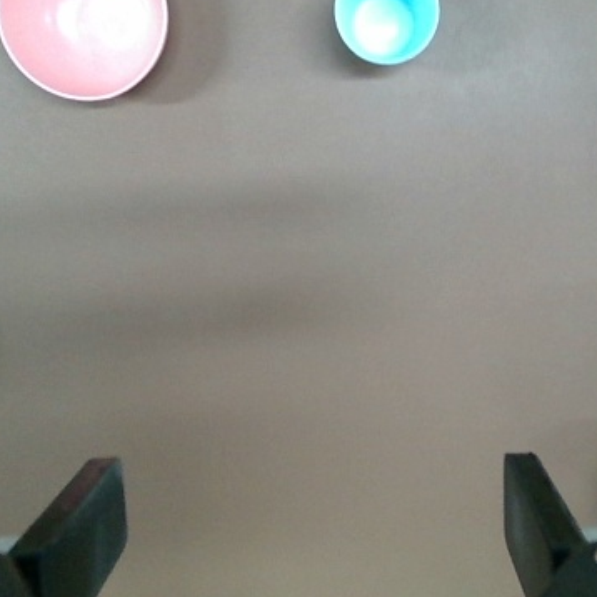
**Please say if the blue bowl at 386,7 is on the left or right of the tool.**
Right

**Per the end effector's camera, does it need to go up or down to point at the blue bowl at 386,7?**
Up

